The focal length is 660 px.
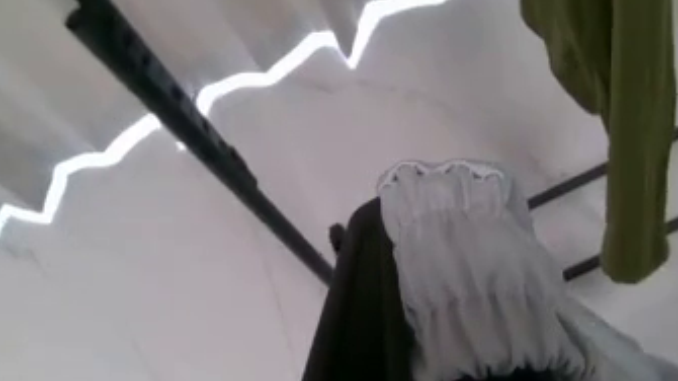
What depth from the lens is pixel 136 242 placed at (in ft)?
4.514

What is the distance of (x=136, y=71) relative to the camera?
0.570 metres

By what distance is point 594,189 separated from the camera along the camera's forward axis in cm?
108.4

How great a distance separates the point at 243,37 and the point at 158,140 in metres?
0.309

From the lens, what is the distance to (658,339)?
3.065 ft

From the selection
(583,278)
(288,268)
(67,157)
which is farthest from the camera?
(67,157)

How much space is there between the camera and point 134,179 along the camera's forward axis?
4.819 feet

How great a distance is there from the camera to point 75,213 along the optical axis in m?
1.481

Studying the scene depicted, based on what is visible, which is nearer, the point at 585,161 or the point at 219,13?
the point at 585,161

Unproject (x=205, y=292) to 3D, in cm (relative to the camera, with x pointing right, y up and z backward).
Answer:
(-25.6, -19.9, -125.6)

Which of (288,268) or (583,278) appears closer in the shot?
(583,278)

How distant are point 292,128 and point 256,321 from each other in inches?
16.69

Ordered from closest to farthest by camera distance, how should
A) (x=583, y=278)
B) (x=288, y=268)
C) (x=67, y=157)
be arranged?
1. (x=583, y=278)
2. (x=288, y=268)
3. (x=67, y=157)

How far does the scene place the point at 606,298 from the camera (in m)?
0.993

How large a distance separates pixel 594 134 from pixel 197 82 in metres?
0.830

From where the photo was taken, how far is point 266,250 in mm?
1256

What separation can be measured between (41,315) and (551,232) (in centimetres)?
104.1

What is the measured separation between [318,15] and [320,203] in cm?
41.6

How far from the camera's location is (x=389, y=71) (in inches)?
54.11

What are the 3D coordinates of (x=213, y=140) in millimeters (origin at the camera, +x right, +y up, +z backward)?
(-126, 49, -669)

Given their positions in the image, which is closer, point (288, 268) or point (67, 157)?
point (288, 268)

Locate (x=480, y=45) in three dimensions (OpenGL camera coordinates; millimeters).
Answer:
(285, 287, -1321)

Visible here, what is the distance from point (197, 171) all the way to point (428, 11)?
0.600 meters
